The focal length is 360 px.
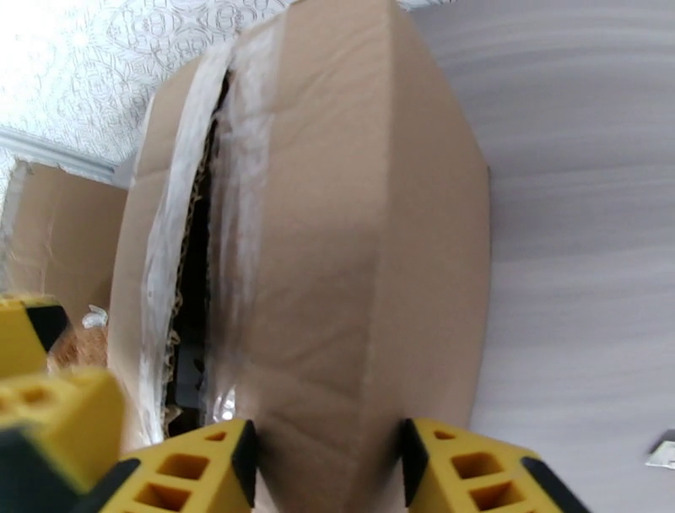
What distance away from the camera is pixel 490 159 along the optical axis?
211 millimetres

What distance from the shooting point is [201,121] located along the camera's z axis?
0.111m

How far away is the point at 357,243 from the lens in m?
0.075

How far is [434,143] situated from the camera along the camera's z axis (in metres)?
0.100

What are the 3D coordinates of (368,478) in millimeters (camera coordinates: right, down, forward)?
(8, 52, 71)

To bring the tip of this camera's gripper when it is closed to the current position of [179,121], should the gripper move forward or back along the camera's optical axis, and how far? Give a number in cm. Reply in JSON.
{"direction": "forward", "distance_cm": 3.2}

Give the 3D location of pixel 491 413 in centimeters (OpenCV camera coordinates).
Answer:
(9.8, 9.6, 18.5)

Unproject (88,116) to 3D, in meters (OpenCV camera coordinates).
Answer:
(-0.418, -0.242, 0.448)

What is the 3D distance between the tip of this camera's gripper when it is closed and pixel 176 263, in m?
0.072

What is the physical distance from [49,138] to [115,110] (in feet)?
0.697

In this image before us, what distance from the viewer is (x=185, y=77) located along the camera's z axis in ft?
0.421

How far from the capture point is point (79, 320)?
1.087ft

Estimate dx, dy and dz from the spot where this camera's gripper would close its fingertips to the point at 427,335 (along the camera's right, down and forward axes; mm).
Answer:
(24, -27, 6)

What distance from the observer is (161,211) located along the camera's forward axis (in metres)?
0.117

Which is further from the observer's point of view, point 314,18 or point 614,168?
point 614,168

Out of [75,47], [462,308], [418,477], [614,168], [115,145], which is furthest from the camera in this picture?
[115,145]

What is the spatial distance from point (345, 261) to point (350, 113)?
3.6cm

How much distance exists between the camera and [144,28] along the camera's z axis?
294 millimetres

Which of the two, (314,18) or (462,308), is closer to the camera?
(314,18)

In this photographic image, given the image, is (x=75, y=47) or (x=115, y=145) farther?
(x=115, y=145)

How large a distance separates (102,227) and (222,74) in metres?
0.297

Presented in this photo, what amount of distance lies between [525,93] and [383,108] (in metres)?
0.195

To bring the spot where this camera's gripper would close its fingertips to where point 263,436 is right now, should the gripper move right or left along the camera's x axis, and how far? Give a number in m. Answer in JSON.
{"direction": "left", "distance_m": 0.020}

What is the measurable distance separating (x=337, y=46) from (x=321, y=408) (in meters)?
0.093

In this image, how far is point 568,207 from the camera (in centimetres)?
17.8

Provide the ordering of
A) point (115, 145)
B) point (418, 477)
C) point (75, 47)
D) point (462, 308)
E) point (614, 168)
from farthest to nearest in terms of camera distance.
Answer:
1. point (115, 145)
2. point (75, 47)
3. point (614, 168)
4. point (462, 308)
5. point (418, 477)

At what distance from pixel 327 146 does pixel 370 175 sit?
0.048 feet
